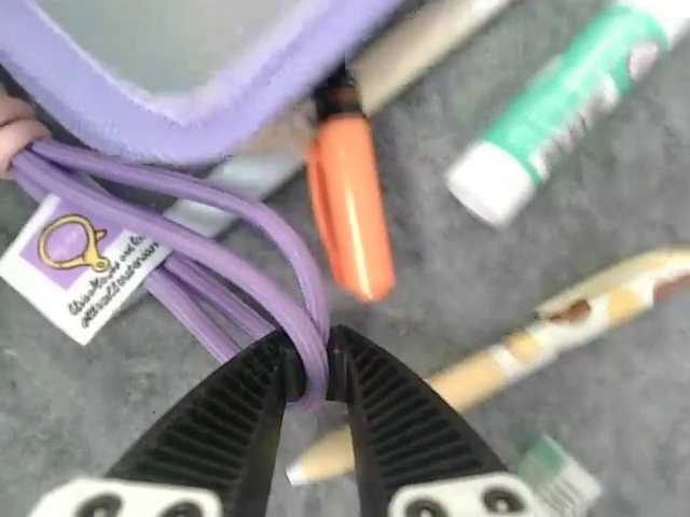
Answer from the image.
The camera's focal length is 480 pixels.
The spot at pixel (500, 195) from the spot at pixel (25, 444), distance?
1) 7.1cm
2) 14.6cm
2
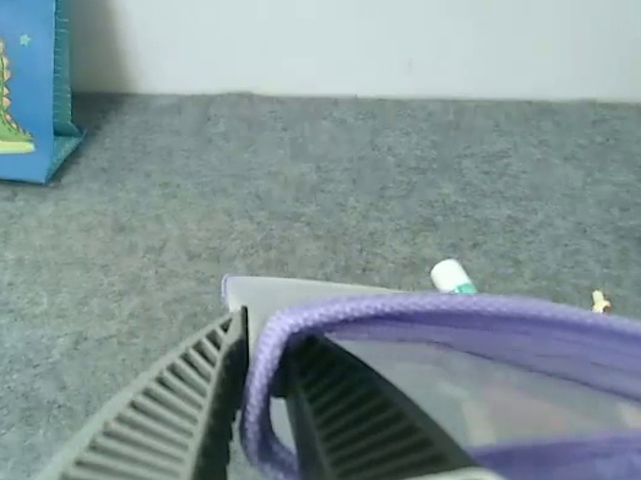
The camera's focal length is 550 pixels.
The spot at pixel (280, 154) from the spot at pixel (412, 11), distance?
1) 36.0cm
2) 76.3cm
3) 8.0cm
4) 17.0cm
4
